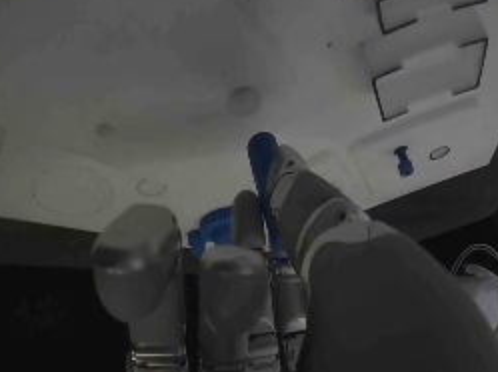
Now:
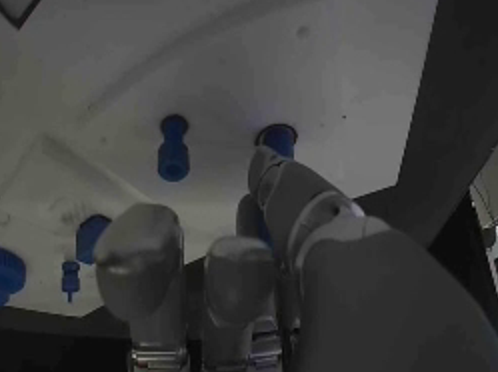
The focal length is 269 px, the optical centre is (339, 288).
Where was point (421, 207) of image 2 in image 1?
out of view
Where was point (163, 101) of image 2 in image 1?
[402, 137]
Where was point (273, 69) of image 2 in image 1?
[450, 125]
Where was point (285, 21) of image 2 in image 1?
[461, 110]
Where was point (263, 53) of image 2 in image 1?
[449, 121]
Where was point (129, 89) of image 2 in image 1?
[390, 132]
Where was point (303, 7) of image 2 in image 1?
[469, 105]
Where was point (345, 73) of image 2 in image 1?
[477, 122]
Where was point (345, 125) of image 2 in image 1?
[470, 140]
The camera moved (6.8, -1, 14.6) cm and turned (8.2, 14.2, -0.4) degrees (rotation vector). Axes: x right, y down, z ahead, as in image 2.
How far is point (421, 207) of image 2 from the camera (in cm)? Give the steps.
Same point in image 1: out of view, so can't triangulate
Estimated depth ≈ 30.6 cm
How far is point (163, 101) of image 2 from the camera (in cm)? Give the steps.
Same point in image 1: (402, 137)
Lens distortion: too large to triangulate
Estimated depth ≈ 8.3 cm
